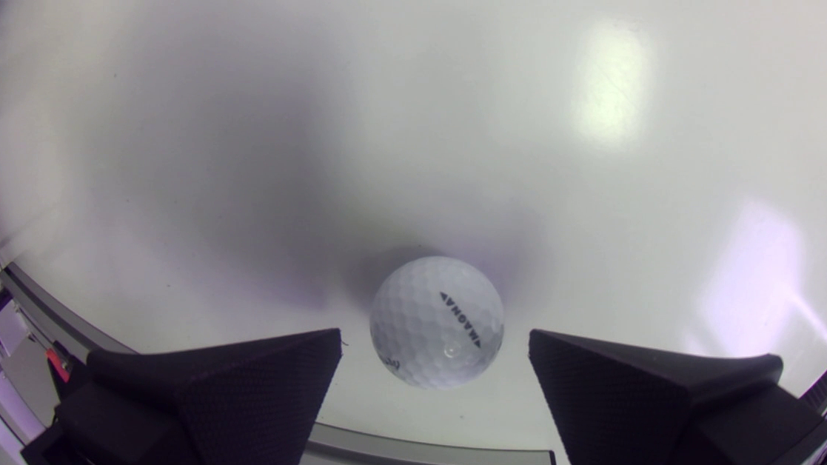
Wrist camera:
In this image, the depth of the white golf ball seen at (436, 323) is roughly 4 inches.
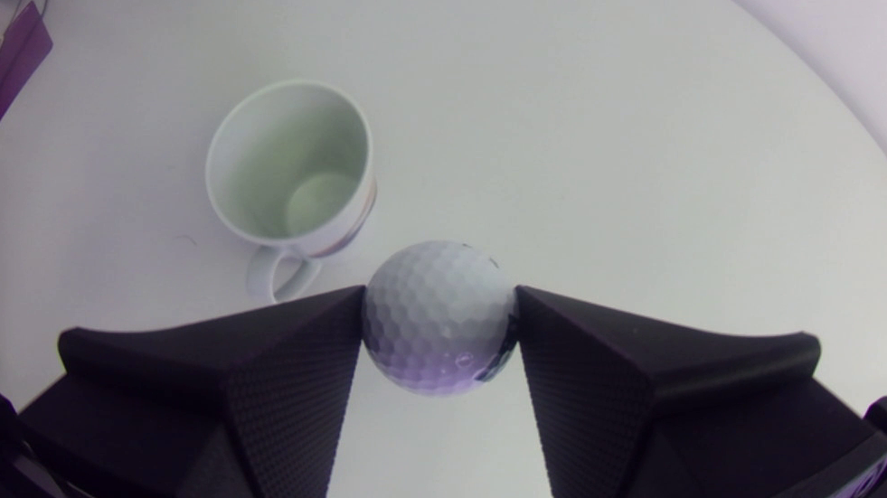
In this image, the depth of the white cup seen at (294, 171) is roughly 10 inches.
